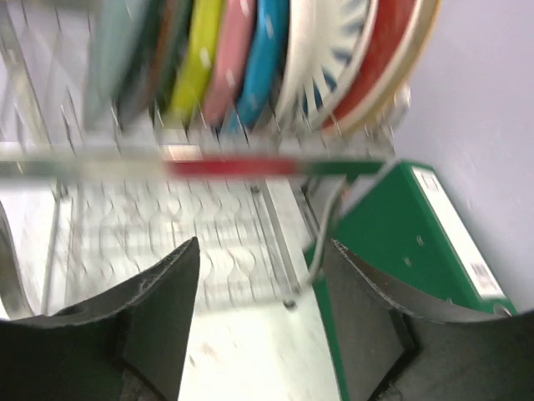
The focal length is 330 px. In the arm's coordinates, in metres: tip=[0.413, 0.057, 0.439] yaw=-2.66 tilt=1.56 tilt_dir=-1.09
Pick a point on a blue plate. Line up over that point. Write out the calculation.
Blue plate: pixel (269, 42)
Where the gripper would land: (189, 398)
Error right in the picture ≈ 0.000 m
Error up in the picture ≈ 0.150 m
Picture right, in the arm's axes = (cos(yaw), sin(yaw)) = (cos(-2.66), sin(-2.66)) = (-0.886, -0.463)
Picture up, in the arm's axes = (-sin(yaw), cos(yaw)) = (0.463, -0.886)
Move = error right · picture right + error up · picture up = 0.000 · (-0.886, -0.463) + 0.150 · (0.463, -0.886) = (0.069, -0.133) m
Target = tip + move = (0.413, 0.057) + (0.069, -0.133) = (0.482, -0.076) m
Distance to move = √(0.069² + (-0.133)²) = 0.150 m
Already lined up (within 0.02 m)? 0.150 ≥ 0.02, so no
